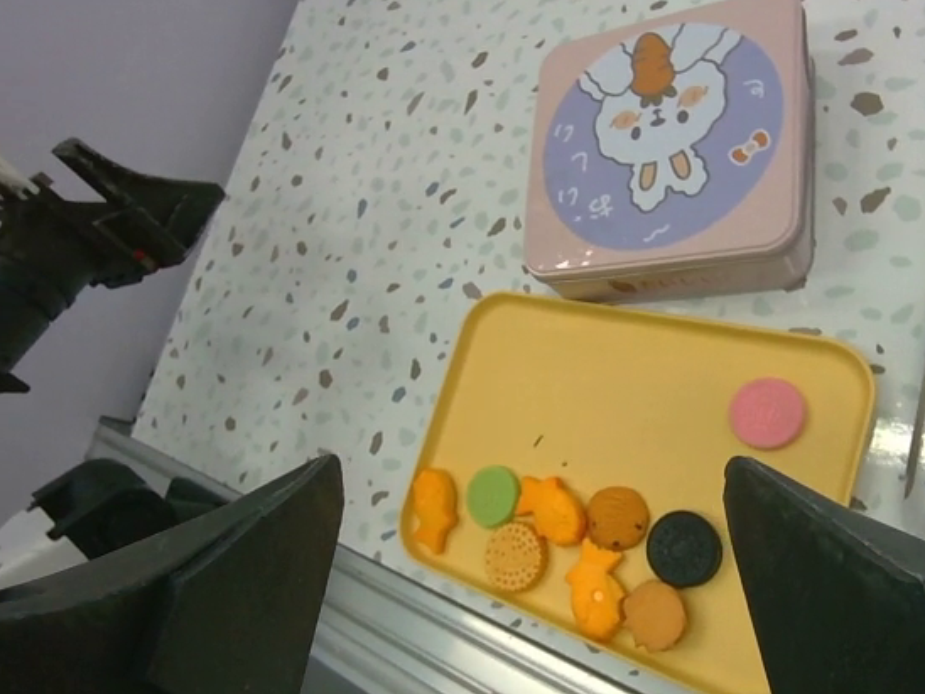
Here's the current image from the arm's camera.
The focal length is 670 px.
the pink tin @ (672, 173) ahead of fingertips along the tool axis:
0.291m.
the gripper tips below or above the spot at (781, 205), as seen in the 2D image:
Below.
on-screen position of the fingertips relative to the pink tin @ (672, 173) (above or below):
Below.
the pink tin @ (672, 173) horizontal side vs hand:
Right.
